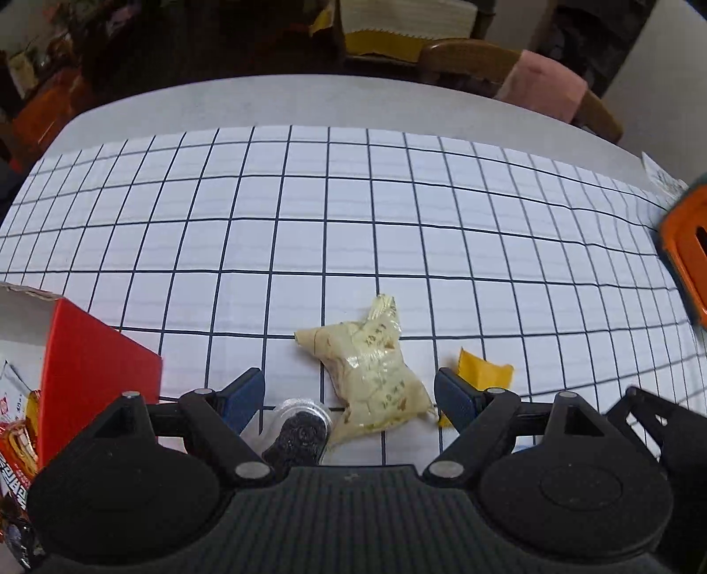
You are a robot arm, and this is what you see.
### What distance is the pale yellow snack packet at (371, 379) from the camera at? Report lengths in m.
0.17 m

### Find which of the spot at pixel (115, 224) and the golden packet at (483, 369) lies farther from the camera.
the spot at pixel (115, 224)

### distance from camera to the spot at pixel (96, 290)? Report lengths in m.
0.21 m

### Report the depth value at the checked cloth at (354, 221). Report lengths in m.
0.26 m

### What depth would a depth sensor at the camera report for the wooden chair at (468, 56)? Report lengths in m.
0.43 m

### What's the depth to the red box at (97, 365)? Report lengths in m.
0.12 m

### Check whether the distance from the camera to the spot at pixel (538, 164) is below 0.6 m.
yes

